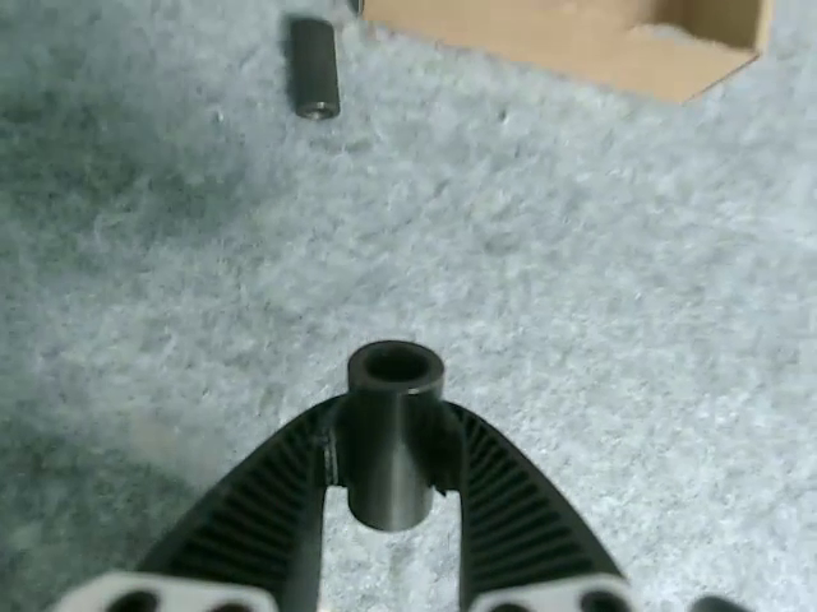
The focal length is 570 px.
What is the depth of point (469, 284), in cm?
24.6
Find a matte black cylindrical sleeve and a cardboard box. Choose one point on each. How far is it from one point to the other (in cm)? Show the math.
Matte black cylindrical sleeve: pixel (315, 94), depth ≈ 22.6 cm
Cardboard box: pixel (614, 43), depth ≈ 22.3 cm
Gap in the image plane ≈ 11.7 cm
Depth gap = 22.6 − 22.3 = 0.3 cm
Distance = √(gap in the image plane² + depth gap²) = √(11.7² + 0.3²) = 11.7 cm
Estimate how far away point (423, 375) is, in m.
0.111
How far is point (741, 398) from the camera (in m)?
0.266
